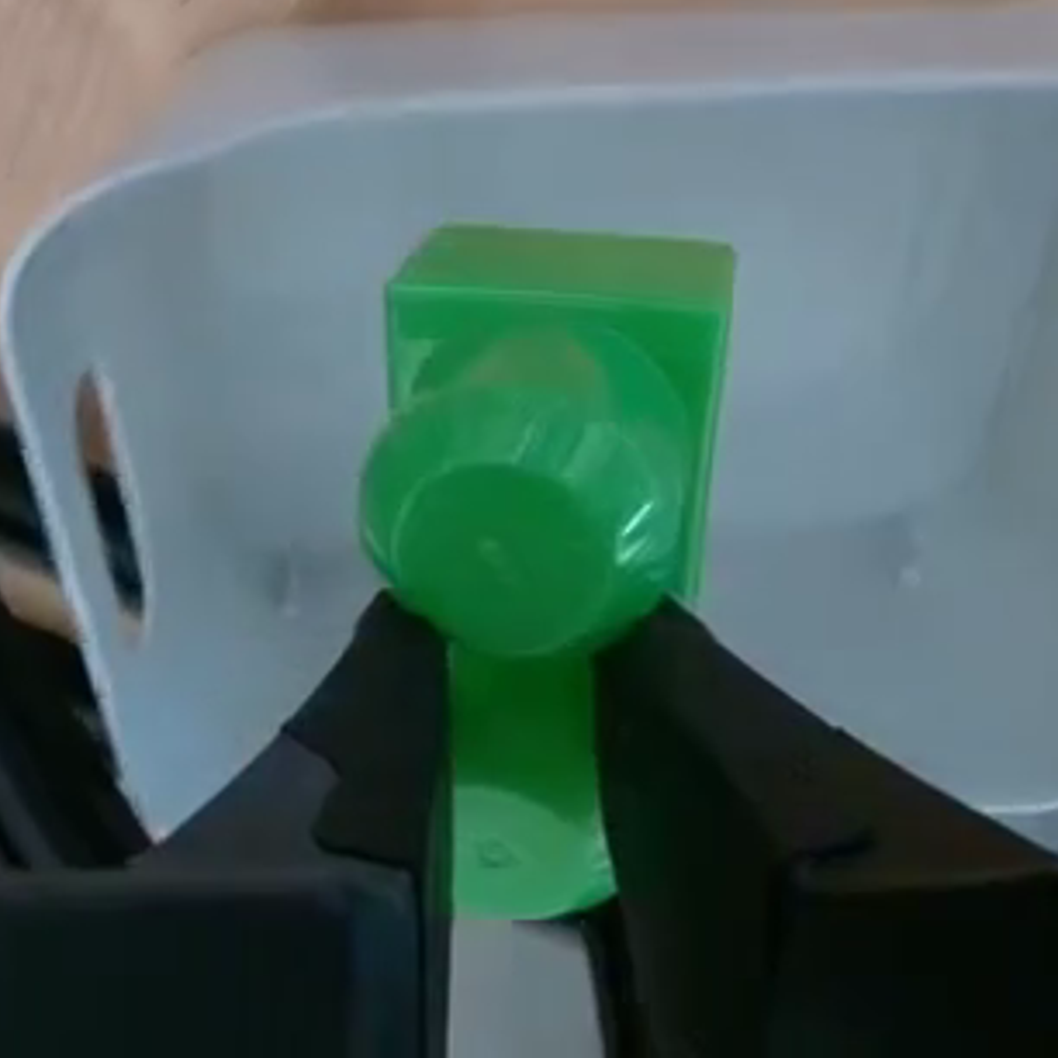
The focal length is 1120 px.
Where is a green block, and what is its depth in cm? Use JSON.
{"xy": [544, 454], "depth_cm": 8.6}
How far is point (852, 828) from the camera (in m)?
0.06
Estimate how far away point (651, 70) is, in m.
0.16
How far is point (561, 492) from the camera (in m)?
0.09
